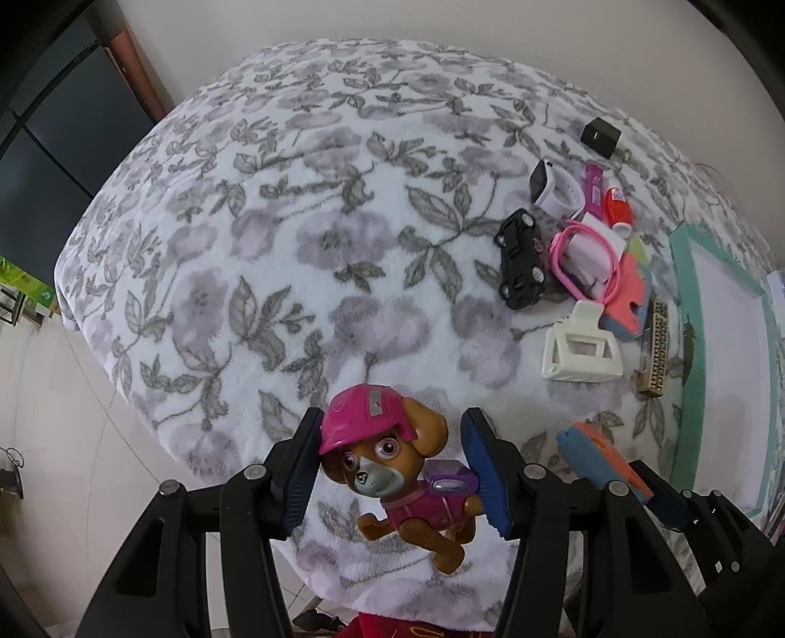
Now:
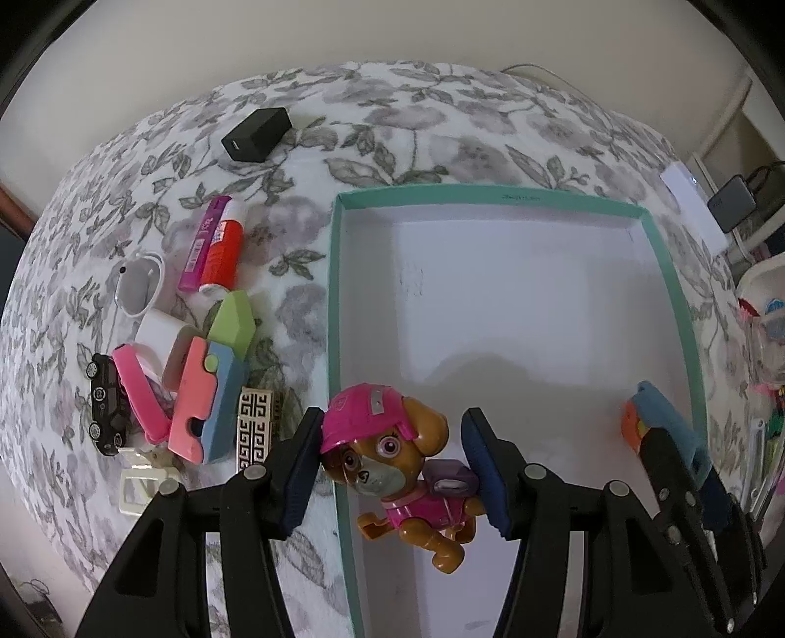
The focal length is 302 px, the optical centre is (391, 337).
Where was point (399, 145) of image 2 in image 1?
[678, 201]
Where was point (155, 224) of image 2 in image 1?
[521, 143]
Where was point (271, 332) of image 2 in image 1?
[650, 273]
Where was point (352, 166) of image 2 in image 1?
[660, 199]
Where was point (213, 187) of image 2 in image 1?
[576, 151]
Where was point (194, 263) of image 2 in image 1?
[598, 201]
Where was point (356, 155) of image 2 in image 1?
[659, 192]
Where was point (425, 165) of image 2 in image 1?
[689, 221]
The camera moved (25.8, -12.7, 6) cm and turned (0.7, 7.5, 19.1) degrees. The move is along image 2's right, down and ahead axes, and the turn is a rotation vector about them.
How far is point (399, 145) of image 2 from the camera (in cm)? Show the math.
Match in image 1: (678, 201)
Lens distortion: too large to triangulate
Depth by eye ~ 21.1 cm
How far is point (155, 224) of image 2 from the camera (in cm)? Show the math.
Match in image 1: (521, 143)
Lens distortion: too large to triangulate
Depth by eye ~ 20.8 cm
